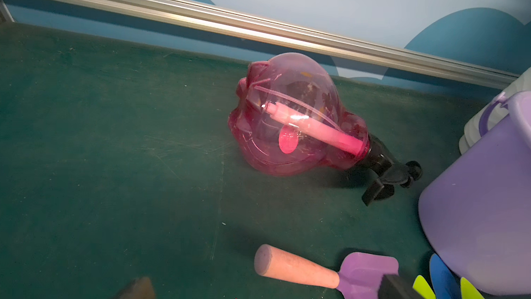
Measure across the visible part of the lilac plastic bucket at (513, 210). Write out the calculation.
Real span ~ 21.2 cm
Edge pixels: (513, 95), (513, 294)
Span in pixels = 294 - 95 = 199 px
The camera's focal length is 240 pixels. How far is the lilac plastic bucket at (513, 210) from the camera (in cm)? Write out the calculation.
Distance from the camera = focal length * real span / span in pixels = 240 * 21.2 / 199 = 25.6 cm
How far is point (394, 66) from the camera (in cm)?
49.4
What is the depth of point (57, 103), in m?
0.311
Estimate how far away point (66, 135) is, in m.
0.288
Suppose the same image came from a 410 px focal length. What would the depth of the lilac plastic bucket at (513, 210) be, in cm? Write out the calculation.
Distance from the camera = focal length * real span / span in pixels = 410 * 21.2 / 199 = 43.7 cm
